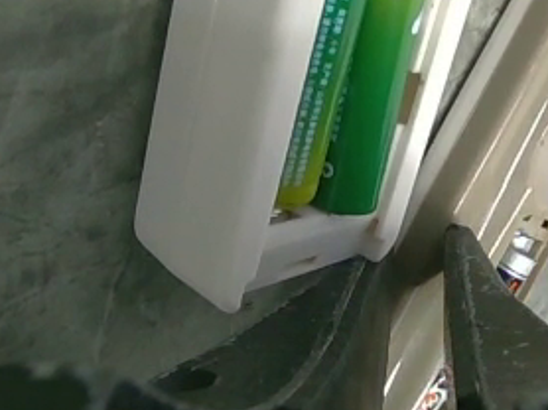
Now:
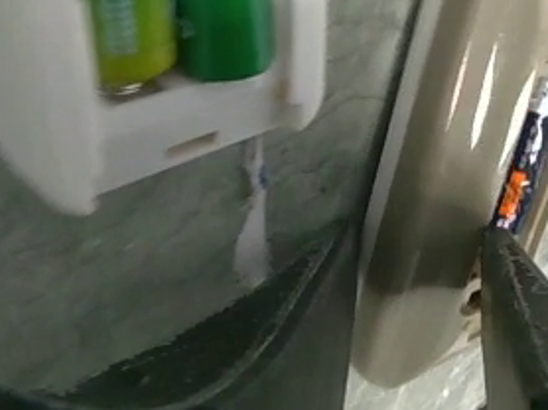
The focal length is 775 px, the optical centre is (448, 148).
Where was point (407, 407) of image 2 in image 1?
out of view
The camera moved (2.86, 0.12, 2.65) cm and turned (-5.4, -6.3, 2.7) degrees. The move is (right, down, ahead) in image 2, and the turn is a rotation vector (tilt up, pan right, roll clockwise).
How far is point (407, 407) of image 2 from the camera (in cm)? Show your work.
Match in image 1: out of view, so can't triangulate
Depth by eye ~ 21.1 cm
